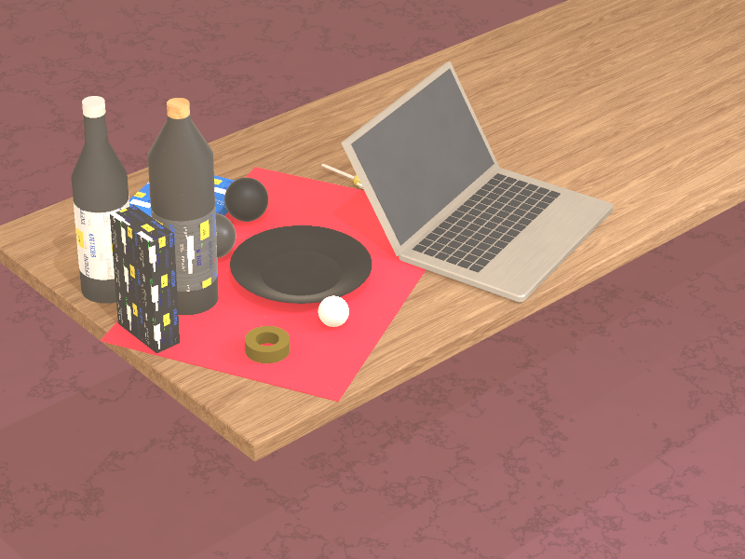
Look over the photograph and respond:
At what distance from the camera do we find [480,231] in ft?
8.65

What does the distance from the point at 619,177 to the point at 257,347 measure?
74.1cm

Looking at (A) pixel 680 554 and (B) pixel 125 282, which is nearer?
(B) pixel 125 282

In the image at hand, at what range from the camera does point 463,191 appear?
2718mm

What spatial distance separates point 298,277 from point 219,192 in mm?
247

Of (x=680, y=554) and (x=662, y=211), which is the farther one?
(x=680, y=554)

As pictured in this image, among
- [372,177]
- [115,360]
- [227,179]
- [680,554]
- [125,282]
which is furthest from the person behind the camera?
[115,360]

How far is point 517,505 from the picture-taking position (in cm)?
319.5

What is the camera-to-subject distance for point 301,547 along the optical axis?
309.3cm

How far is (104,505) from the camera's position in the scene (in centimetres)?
317.5

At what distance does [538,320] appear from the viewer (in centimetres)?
368.1

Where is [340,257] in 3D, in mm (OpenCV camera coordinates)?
(-47, -32, 2580)

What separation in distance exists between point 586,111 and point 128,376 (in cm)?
109.6

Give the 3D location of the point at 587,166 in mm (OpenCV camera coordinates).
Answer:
(344, -181, 2831)

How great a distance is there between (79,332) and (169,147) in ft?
4.44

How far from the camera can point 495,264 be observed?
2.56 meters

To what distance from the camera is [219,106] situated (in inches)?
174.32
